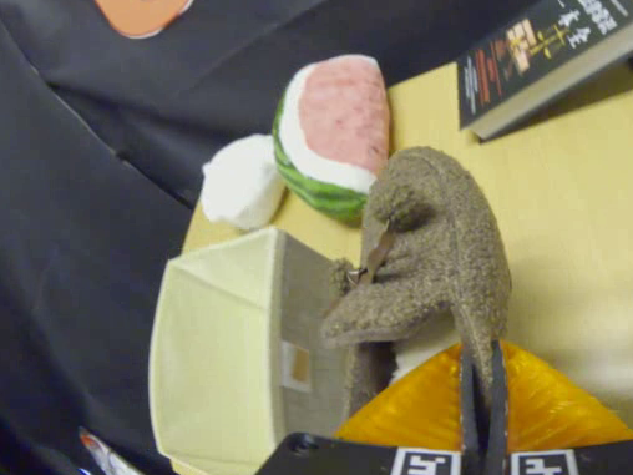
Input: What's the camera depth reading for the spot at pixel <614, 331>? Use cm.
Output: 25.0
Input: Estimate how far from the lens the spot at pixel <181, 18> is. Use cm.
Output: 69.0
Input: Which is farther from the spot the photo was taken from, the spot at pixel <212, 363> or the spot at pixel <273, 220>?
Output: spot at pixel <273, 220>
